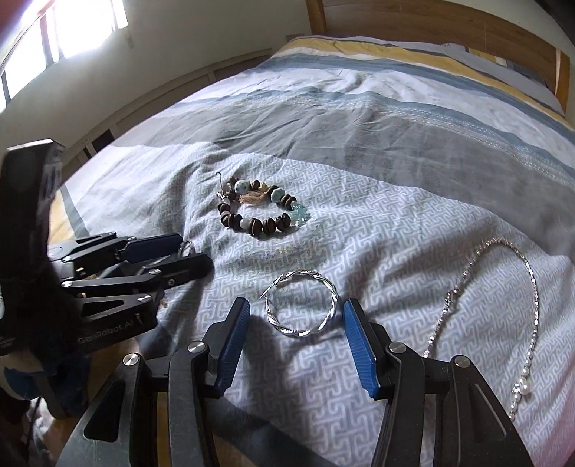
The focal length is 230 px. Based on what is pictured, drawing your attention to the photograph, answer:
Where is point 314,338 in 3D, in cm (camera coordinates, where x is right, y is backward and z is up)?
(1.3, -10.1, -5.0)

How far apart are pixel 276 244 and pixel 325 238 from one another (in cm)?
3.1

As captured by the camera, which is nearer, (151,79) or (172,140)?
(172,140)

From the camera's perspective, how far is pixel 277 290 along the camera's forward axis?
4.80 inches

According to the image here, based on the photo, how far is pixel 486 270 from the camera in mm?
102

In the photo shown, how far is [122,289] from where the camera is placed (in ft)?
0.335

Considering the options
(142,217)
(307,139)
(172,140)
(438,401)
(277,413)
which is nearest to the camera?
(438,401)

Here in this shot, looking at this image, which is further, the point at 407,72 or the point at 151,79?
the point at 151,79

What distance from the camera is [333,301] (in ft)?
0.365

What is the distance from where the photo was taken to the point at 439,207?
0.443 ft

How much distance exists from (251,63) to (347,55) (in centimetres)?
103.1

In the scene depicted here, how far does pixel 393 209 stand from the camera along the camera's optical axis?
0.143m

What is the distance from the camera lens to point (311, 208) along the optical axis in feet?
0.519

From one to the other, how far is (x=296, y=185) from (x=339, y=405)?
0.153 m

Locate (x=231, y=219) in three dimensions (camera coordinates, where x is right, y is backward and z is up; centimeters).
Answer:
(-4.0, -16.0, 1.0)

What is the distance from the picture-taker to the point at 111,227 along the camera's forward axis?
19.9 cm

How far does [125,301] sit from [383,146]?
0.237 m
